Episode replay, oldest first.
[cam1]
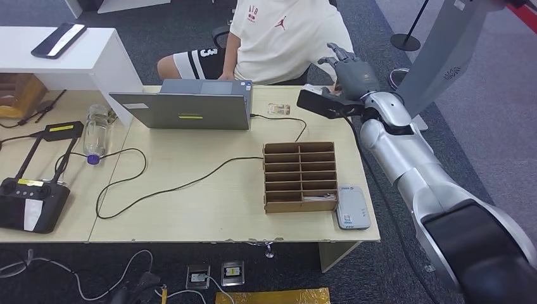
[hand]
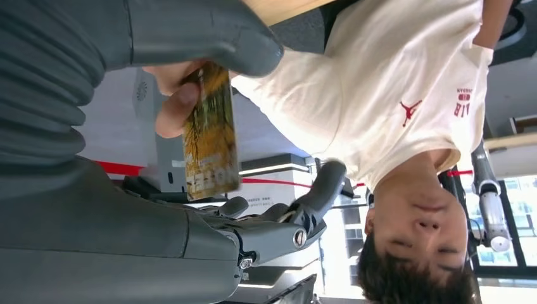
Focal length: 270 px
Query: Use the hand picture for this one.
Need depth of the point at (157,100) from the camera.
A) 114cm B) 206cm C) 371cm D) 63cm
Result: A) 114cm
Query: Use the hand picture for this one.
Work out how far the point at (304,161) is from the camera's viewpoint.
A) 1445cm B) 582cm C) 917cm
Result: B) 582cm
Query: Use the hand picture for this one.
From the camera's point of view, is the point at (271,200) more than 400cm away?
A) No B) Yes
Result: B) Yes
